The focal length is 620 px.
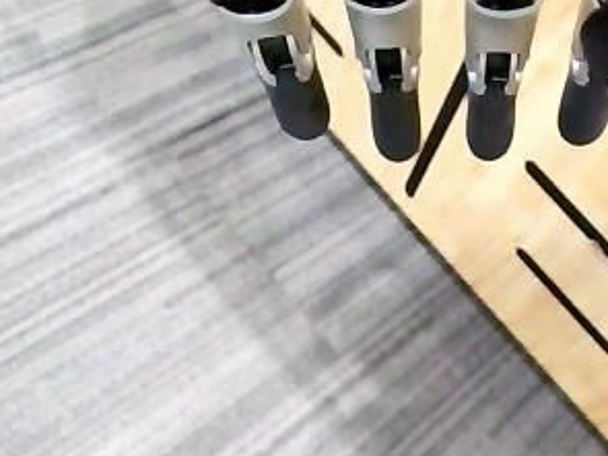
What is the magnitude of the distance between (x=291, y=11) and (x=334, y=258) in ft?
2.061

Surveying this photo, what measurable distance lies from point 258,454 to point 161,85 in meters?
0.458

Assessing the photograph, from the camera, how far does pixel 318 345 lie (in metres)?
0.706

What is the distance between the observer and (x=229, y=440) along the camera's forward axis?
25.66 inches

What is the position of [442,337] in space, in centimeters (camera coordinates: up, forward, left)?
(-12.9, 72.4, -16.2)

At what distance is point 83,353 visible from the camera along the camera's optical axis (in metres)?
0.683

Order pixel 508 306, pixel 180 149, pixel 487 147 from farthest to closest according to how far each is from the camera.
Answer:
pixel 180 149, pixel 508 306, pixel 487 147

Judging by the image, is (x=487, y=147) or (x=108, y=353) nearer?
(x=487, y=147)

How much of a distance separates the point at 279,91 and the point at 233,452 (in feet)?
1.825

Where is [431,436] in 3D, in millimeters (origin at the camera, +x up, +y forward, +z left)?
(-232, 666, -138)

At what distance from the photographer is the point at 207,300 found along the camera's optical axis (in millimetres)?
721

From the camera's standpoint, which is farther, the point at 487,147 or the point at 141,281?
the point at 141,281

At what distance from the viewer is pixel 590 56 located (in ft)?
0.224

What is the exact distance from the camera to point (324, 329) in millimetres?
716

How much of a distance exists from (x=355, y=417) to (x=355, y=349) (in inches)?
3.07

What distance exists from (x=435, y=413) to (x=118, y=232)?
40.0 centimetres

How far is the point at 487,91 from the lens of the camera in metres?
0.163

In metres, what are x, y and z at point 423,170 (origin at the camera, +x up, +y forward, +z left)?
(0.060, 0.641, -0.122)

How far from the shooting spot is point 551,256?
21.03 inches

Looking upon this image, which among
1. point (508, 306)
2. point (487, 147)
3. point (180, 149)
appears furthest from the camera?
point (180, 149)

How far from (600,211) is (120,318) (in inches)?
19.45

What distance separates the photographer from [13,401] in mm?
656
